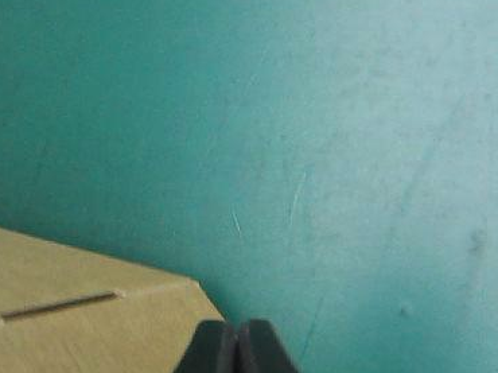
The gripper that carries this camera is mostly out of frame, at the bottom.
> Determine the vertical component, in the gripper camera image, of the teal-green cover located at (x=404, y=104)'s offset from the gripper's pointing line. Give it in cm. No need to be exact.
Up: 1 cm
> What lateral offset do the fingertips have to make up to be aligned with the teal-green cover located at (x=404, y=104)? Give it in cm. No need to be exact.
Right: 7 cm
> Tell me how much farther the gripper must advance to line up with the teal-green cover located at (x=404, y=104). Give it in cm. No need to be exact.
Roughly 16 cm
